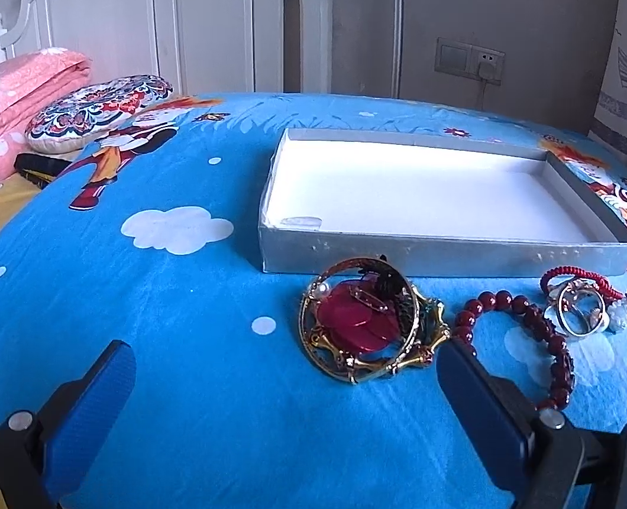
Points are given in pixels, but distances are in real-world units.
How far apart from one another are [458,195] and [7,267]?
0.380 metres

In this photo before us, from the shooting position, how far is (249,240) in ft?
0.809

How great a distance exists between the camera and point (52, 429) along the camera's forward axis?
5.8 cm

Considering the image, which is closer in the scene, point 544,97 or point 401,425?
point 401,425

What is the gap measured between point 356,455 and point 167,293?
0.140m

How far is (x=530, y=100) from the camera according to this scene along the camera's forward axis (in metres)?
0.758

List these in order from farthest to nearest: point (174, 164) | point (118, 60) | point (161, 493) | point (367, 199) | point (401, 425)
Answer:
1. point (118, 60)
2. point (174, 164)
3. point (367, 199)
4. point (401, 425)
5. point (161, 493)

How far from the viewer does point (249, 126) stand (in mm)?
434

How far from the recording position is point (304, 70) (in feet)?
2.705

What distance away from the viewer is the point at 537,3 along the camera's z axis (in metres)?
0.604

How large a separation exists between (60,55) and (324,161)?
3.652 feet

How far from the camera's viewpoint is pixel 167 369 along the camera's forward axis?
163 millimetres

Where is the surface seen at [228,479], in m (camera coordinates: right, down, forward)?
(-0.032, 0.090, 0.123)

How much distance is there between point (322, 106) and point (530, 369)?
0.444m

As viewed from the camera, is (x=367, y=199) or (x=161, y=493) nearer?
(x=161, y=493)

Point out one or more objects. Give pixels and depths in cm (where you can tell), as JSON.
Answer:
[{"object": "gold brooch", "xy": [368, 326], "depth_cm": 16.8}, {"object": "red bead bracelet", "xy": [534, 337]}]

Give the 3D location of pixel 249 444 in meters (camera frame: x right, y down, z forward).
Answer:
(-0.026, 0.080, 0.137)

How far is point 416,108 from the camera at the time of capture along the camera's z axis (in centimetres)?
52.2
